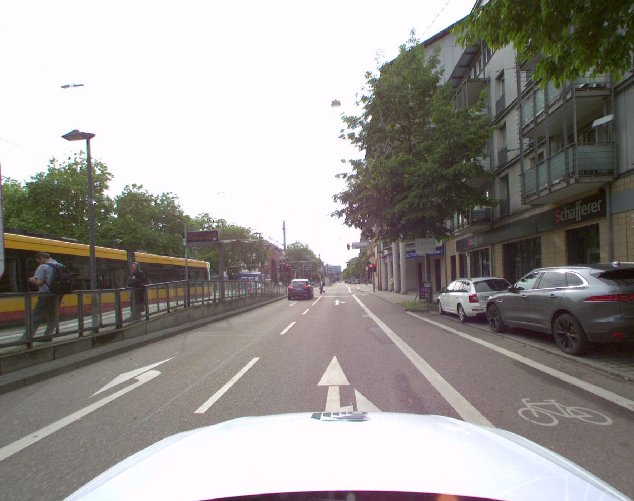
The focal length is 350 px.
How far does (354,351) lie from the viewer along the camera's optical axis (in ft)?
23.3

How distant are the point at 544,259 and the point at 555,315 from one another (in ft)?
31.6

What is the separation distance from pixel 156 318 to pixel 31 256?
3829 millimetres

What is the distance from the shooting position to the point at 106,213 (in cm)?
5847

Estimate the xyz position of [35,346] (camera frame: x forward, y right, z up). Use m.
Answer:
(6.19, -4.88, -1.68)

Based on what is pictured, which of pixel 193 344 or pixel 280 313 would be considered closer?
pixel 193 344

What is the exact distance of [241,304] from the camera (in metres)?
18.4

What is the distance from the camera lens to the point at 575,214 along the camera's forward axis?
12.5 meters

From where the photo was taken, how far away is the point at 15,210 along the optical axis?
51621mm

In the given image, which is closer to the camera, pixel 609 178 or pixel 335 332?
pixel 335 332

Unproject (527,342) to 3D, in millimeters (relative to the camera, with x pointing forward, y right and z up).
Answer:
(7350, 4714, -2027)

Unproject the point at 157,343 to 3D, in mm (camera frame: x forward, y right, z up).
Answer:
(8672, -3943, -2313)

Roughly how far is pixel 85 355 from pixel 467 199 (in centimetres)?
1722

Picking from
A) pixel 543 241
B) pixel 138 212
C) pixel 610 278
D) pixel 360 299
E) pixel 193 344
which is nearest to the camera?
pixel 610 278

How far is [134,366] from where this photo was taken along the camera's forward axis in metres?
6.32

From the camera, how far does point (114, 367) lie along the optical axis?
6.33 m

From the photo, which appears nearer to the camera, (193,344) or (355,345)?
(355,345)

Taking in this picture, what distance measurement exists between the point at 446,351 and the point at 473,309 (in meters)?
4.31

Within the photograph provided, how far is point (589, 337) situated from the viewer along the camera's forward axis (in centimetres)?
570

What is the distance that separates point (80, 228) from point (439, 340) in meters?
58.9

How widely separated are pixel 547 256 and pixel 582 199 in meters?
3.04

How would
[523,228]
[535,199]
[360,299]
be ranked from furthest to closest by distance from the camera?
1. [360,299]
2. [523,228]
3. [535,199]

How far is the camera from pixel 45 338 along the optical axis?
6298 mm
